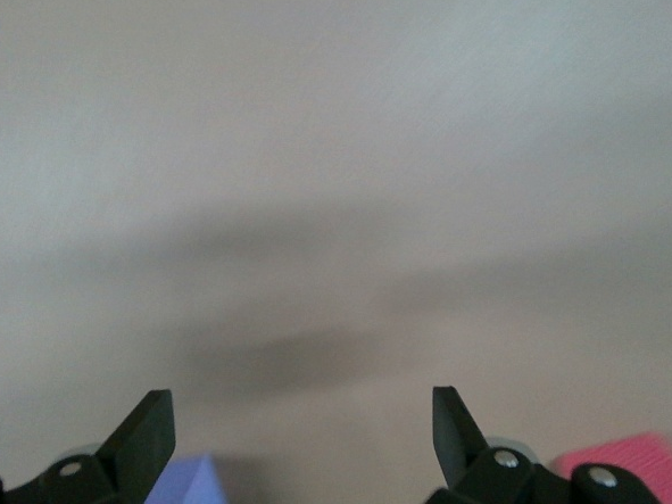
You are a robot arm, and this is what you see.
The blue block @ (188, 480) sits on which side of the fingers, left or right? Left.
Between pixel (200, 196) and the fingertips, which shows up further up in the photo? Pixel (200, 196).
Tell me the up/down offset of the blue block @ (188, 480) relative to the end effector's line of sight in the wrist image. Down: 114 mm.
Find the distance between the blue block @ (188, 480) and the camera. About 283 mm.
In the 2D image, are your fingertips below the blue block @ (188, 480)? No.
